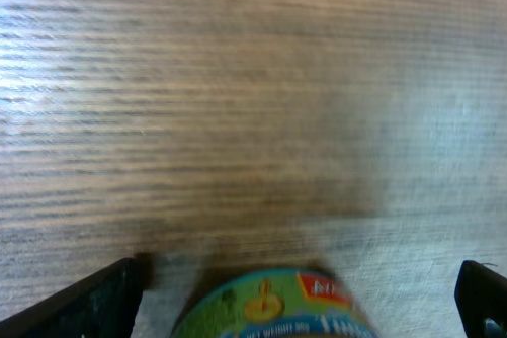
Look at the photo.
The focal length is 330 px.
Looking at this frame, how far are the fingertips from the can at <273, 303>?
1.1 cm
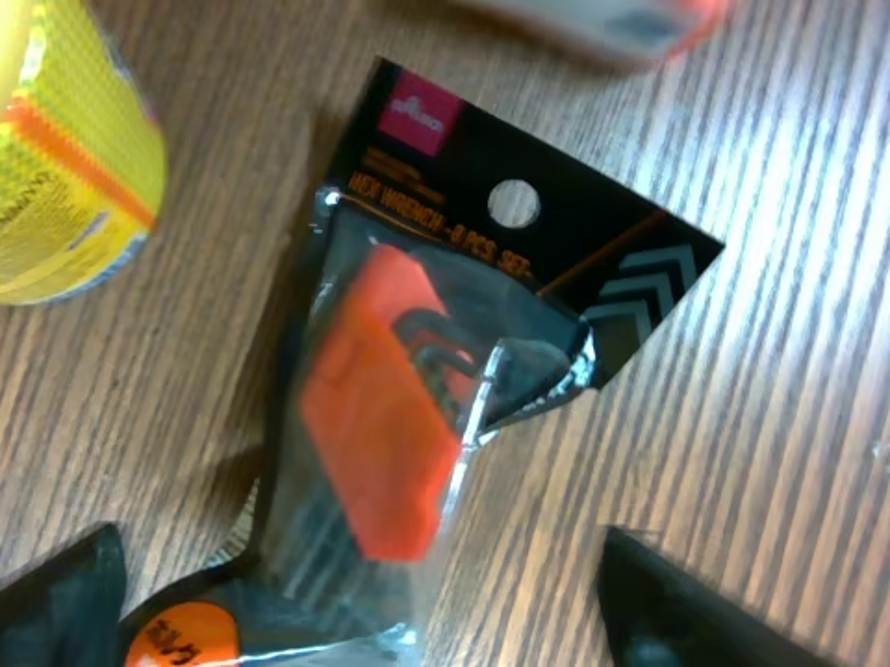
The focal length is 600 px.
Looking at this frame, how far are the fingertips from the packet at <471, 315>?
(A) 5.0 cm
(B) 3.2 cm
(A) 5.0 cm
